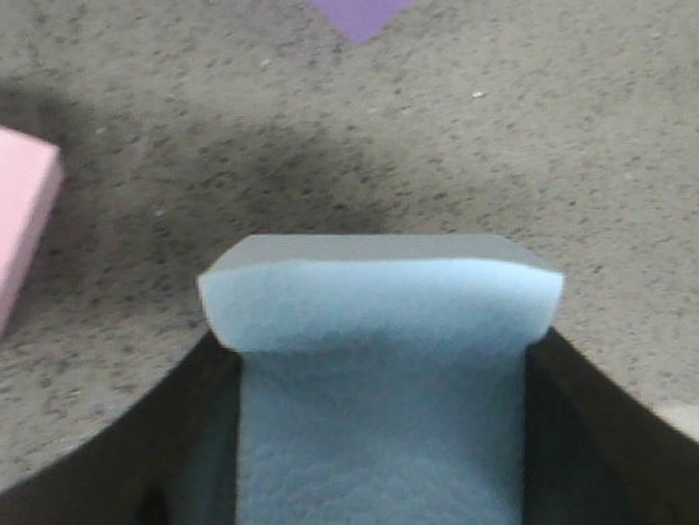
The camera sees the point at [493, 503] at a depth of 10.9 centimeters.
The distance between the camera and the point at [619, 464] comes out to 7.6 centimeters.
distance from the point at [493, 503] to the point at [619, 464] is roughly 3.8 centimeters
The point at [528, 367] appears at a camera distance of 10.7 centimeters.
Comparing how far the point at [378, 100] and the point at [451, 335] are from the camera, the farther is the point at [378, 100].
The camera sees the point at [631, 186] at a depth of 31.2 centimeters.
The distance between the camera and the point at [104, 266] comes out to 23.2 centimeters.
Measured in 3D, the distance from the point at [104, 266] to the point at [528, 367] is 16.7 centimeters.
